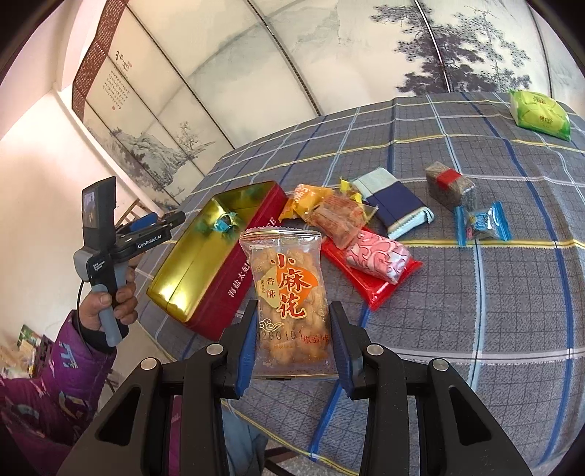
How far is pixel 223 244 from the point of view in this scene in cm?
38.1

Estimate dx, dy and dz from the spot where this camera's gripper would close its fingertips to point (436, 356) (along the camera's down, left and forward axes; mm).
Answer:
(47, -109, 3)

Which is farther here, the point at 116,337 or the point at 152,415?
the point at 116,337

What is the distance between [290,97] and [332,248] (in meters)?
0.76

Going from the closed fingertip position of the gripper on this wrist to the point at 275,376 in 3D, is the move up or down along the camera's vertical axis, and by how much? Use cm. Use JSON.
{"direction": "down", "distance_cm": 2.8}

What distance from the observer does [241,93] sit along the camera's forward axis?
0.77 m

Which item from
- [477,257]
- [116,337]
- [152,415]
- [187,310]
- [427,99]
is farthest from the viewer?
[427,99]

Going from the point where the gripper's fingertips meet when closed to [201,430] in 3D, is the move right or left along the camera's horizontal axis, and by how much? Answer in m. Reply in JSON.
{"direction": "left", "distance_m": 0.026}

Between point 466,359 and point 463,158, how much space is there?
26.9 centimetres

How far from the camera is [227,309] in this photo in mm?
253

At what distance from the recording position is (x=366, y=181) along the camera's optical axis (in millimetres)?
280

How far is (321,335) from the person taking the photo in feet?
0.34

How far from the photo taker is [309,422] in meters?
0.14

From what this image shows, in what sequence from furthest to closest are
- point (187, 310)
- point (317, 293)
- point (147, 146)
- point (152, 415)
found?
point (147, 146), point (187, 310), point (317, 293), point (152, 415)

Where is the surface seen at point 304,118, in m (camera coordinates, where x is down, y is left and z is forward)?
(-0.517, -0.044, 0.789)

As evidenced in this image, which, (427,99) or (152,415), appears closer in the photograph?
(152,415)

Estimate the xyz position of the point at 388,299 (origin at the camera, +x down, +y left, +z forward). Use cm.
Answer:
(4.5, -8.5, 18.4)

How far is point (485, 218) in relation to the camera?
152mm

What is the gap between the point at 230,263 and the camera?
0.845 feet

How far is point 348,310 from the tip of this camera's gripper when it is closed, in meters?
0.09

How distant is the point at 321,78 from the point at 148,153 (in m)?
1.39

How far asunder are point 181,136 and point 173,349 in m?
1.31

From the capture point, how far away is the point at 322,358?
10.2 centimetres

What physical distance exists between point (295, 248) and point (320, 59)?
77.7 cm

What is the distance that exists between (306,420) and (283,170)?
1.437ft

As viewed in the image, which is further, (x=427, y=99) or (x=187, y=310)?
(x=427, y=99)

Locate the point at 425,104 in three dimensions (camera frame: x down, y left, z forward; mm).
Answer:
(-346, -318, 391)
